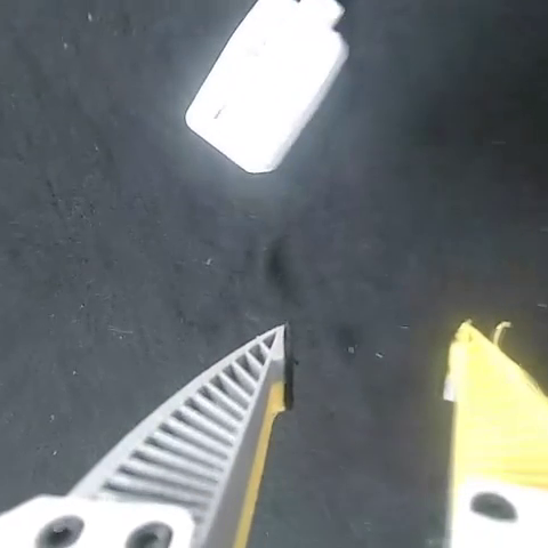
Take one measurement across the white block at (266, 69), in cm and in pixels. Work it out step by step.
True size ≈ 3.1 cm
Endpoints: (227, 43), (318, 104)
Size in pixels = sqrt((318 - 227)^2 + (104 - 43)^2) = 110 px
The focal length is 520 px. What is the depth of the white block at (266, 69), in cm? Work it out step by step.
Distance from the camera = focal length * true size / size in pixels = 520 * 3.1 / 110 = 14.7 cm
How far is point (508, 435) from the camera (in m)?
0.090
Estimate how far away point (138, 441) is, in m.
0.089
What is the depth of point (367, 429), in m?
0.208
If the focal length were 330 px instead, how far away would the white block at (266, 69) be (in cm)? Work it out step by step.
Distance from the camera = focal length * true size / size in pixels = 330 * 3.1 / 110 = 9.3 cm
